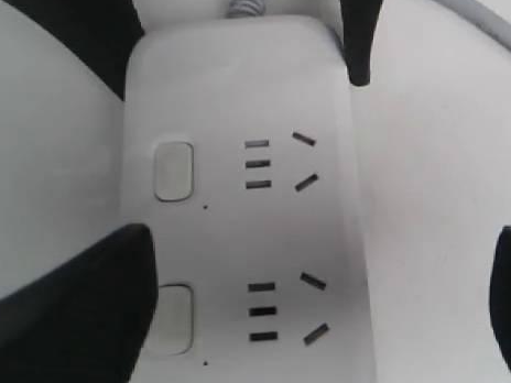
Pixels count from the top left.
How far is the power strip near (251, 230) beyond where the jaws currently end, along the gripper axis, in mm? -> 34
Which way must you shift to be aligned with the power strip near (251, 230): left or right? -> left
